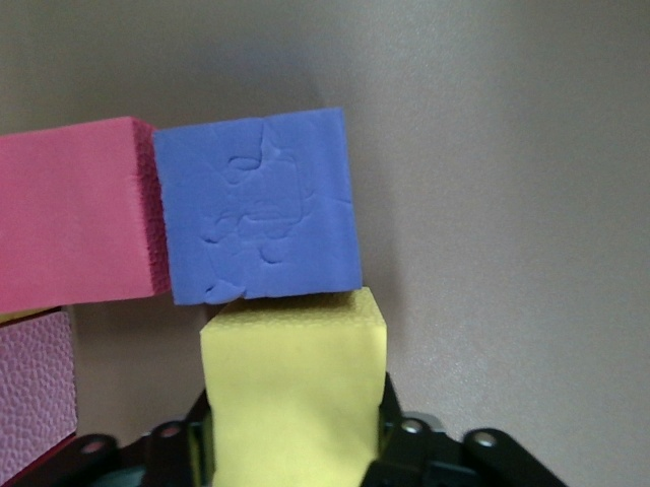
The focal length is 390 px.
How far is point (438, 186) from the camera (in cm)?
18.2
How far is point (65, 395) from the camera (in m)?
0.19
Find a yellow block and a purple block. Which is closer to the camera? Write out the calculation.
Yellow block: at (294, 396), depth ≈ 12.7 cm
Purple block: at (35, 390), depth ≈ 17.1 cm
Depths: 12.7 < 17.1
Closer: yellow block
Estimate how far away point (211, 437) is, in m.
0.13
